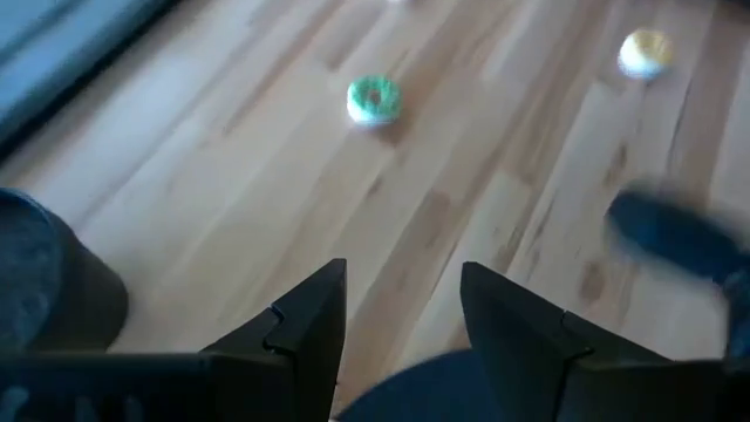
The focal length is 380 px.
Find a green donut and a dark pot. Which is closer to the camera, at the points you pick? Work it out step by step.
Green donut: pixel (373, 95), depth: about 34.5 cm
Dark pot: pixel (63, 294), depth: about 19.8 cm
Depths: 19.8 < 34.5
Answer: dark pot
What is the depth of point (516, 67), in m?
0.391
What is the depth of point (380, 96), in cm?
34.6
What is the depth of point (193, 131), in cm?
34.3
